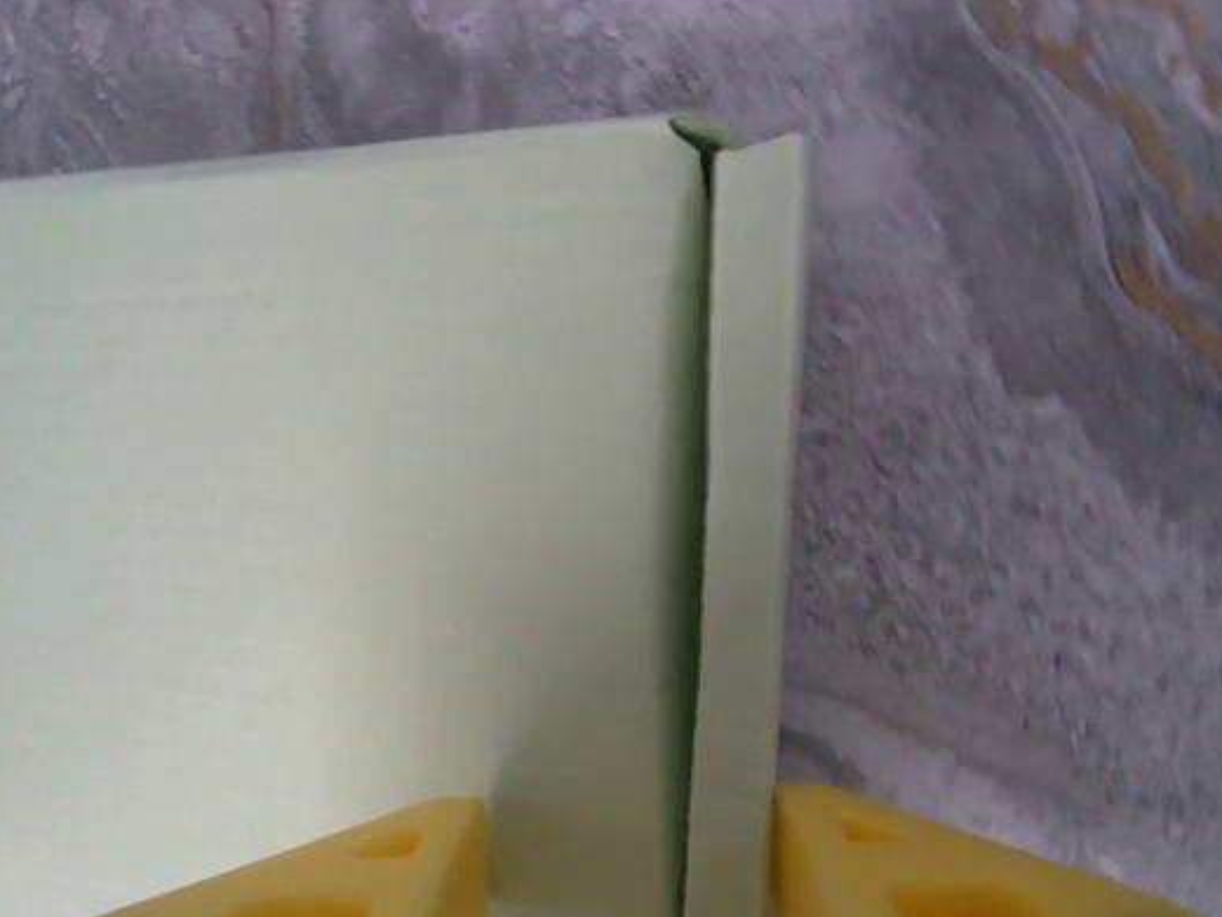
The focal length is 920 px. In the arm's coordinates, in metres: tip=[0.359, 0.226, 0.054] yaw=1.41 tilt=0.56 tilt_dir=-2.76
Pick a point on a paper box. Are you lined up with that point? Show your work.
Paper box: pixel (325, 490)
Going straight down, the gripper lands at: (629, 833)
Offset right in the image: about -0.033 m
Offset up in the image: about 0.036 m
Image right, in the arm's axes = (cos(yaw), sin(yaw)) = (cos(1.41), sin(1.41)) = (0.160, 0.987)
Image up, in the arm's axes = (-sin(yaw), cos(yaw)) = (-0.987, 0.160)
Move = offset right * image right + offset up * image up = -0.033 * (0.160, 0.987) + 0.036 * (-0.987, 0.160) = (-0.041, -0.027) m
Target = tip + move = (0.359, 0.226) + (-0.041, -0.027) = (0.318, 0.199) m
Distance to move = sqrt((-0.041)^2 + (-0.027)^2) = 0.049 m
Lined up (within 0.02 m)? 0.049 >= 0.02, so no
